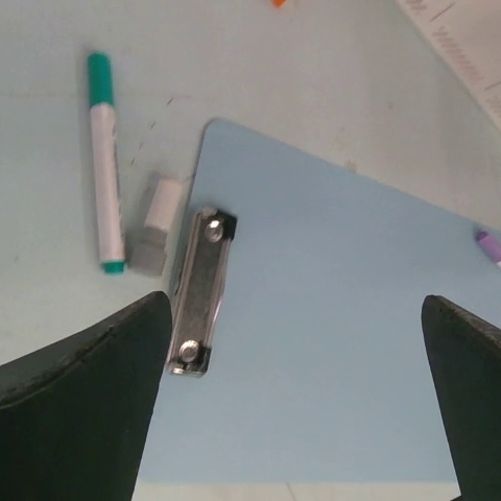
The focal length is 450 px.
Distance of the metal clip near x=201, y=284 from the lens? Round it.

27 cm

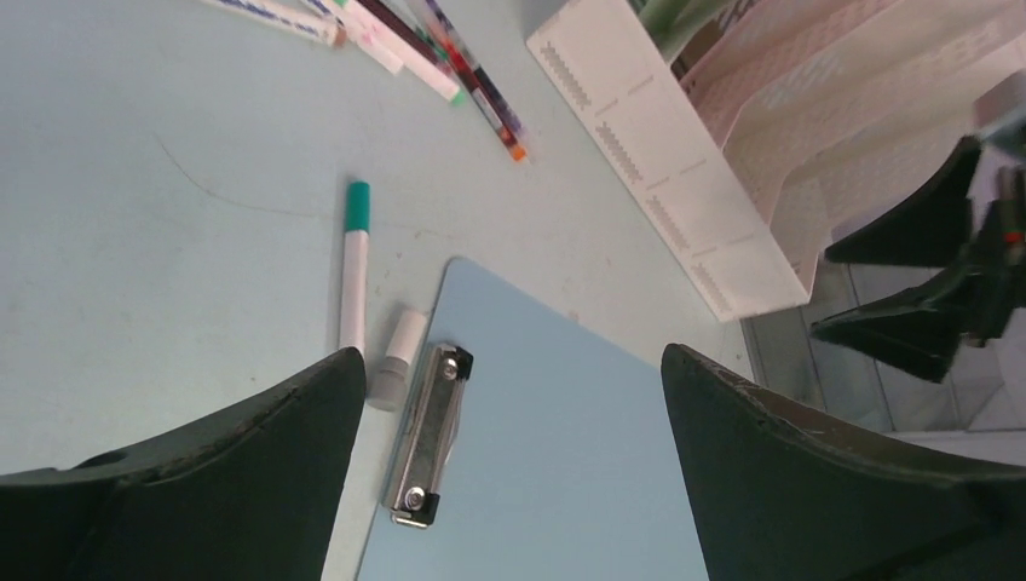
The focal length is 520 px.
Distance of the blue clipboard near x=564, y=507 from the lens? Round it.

34 cm

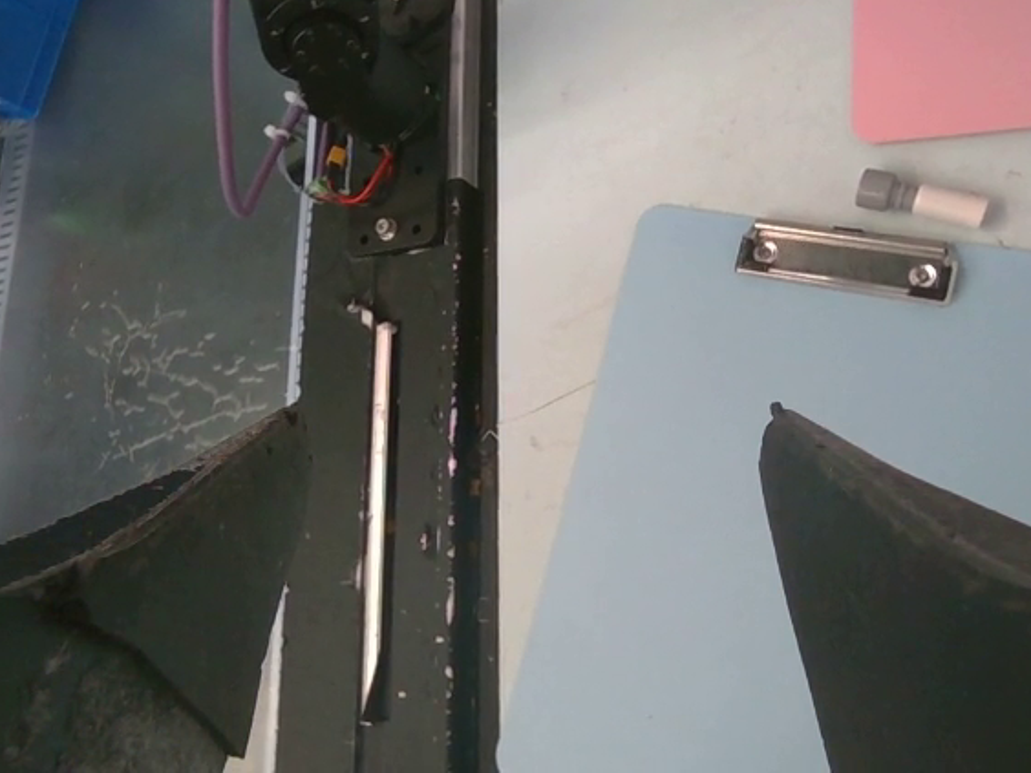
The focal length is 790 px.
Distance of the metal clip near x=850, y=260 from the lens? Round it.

37 cm

